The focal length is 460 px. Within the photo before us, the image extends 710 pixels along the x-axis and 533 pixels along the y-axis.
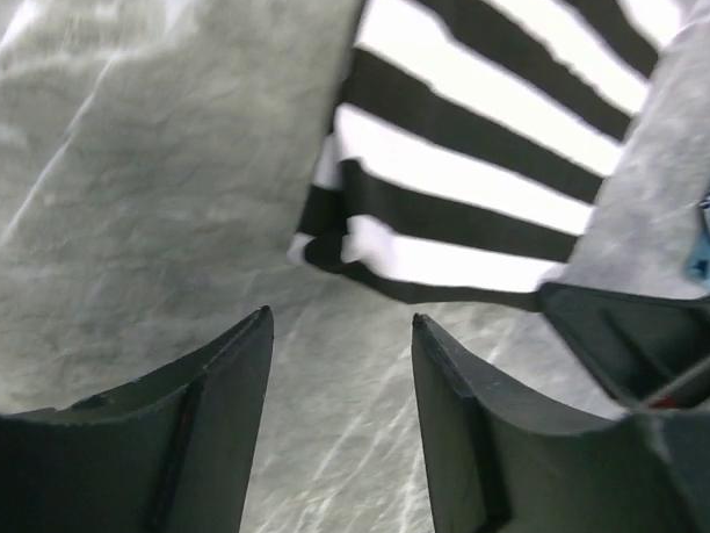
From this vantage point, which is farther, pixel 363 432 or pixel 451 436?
pixel 363 432

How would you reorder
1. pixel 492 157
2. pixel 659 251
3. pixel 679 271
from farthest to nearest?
pixel 679 271 → pixel 659 251 → pixel 492 157

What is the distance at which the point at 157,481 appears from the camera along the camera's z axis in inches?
2.66

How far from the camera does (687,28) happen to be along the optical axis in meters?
0.302

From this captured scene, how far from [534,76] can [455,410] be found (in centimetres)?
18.1

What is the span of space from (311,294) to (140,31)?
0.355 ft

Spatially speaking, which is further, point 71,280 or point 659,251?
point 659,251

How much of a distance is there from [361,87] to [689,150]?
13.93 inches

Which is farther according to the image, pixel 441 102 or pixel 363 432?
pixel 363 432

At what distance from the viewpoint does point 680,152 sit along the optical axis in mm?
367

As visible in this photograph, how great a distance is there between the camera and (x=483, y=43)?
0.185 metres

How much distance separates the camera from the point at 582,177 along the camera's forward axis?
0.262 m

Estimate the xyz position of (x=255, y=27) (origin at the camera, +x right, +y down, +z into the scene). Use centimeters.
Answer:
(-3.1, -7.4, 14.0)

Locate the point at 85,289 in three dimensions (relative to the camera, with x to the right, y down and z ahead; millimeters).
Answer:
(-82, 7, 137)

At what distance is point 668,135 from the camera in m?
0.342

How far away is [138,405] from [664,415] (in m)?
0.070

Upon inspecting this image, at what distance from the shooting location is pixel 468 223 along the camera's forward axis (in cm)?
21.4

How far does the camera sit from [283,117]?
0.155 metres

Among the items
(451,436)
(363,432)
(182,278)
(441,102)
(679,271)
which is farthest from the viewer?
(679,271)

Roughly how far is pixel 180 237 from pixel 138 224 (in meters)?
0.013

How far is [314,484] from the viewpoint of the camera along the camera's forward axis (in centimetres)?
23.5

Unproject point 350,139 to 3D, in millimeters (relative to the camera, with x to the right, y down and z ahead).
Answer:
(-1, -47, 168)

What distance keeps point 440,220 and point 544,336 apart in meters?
0.180
